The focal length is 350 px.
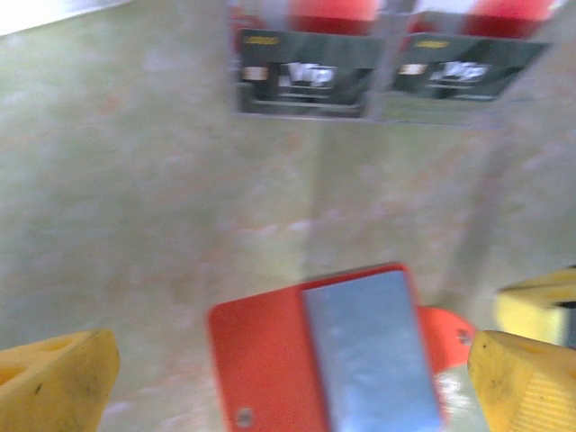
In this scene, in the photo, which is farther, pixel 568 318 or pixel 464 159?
pixel 464 159

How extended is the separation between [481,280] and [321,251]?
11.0 cm

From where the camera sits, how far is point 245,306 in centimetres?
21.7

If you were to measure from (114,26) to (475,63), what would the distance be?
0.244m

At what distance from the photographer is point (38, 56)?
0.768ft

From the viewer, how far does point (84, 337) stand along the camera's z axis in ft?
0.272

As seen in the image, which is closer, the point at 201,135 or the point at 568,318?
the point at 568,318

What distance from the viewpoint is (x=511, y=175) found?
0.832 feet

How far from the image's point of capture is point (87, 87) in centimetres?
23.4

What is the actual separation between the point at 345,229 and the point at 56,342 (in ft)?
0.588

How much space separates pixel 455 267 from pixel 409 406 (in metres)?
0.093

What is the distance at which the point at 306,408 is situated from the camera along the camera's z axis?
20.6cm

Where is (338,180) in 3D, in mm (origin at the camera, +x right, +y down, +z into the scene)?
(34, -24, 239)

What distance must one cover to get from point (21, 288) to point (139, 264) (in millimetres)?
68

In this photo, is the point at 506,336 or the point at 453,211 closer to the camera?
the point at 506,336

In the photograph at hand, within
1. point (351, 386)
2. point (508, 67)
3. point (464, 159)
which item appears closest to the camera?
point (351, 386)

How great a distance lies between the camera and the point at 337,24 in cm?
20.8

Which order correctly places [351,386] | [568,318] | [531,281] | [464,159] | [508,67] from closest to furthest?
1. [568,318]
2. [531,281]
3. [351,386]
4. [508,67]
5. [464,159]

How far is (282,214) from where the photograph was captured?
231 mm

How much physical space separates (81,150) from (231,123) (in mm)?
98

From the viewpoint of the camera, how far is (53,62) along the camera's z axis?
0.235 metres

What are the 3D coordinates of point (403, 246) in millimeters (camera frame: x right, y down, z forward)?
(77, 20, 235)

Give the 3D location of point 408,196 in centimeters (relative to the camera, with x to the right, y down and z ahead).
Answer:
(8.2, -1.3, 24.2)
